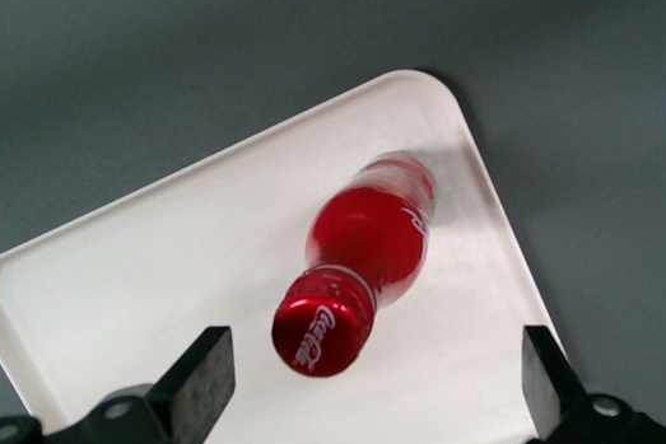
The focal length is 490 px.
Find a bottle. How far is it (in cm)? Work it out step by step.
Position in the image: (367, 239)
Edge pixels: (309, 229), (399, 297)
Span in pixels = √((399 - 309)² + (297 - 229)²) = 113 px
Real span ≈ 4.5 cm
Distance = focal length × real span / span in pixels = 490 × 4.5 / 113 = 19.5 cm
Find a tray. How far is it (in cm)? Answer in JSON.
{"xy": [98, 300], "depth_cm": 34.1}
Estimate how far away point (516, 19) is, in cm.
29.0
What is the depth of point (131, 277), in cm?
33.6
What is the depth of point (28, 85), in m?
0.318
